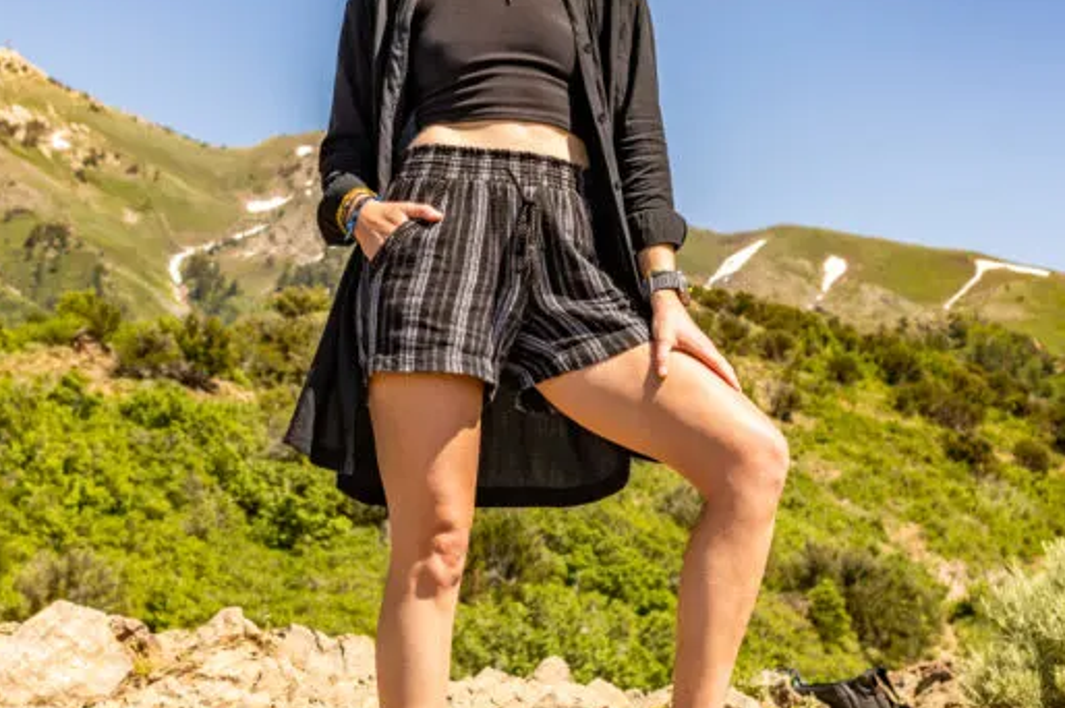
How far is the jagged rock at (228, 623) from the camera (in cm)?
646.1
